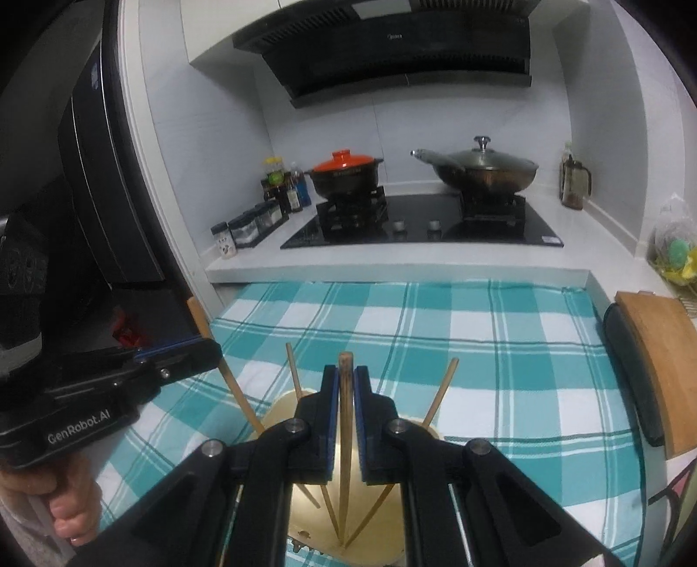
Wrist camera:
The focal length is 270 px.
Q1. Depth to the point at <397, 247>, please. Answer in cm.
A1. approximately 60.1 cm

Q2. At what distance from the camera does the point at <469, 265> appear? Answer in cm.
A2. approximately 48.6 cm

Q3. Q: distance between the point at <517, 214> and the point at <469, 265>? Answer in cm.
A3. approximately 29.1 cm

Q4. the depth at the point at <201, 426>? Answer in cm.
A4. approximately 36.3 cm

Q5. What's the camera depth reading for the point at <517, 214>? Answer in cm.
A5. approximately 58.5 cm

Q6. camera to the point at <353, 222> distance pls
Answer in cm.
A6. approximately 75.2 cm

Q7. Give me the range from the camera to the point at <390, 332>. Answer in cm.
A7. approximately 46.1 cm

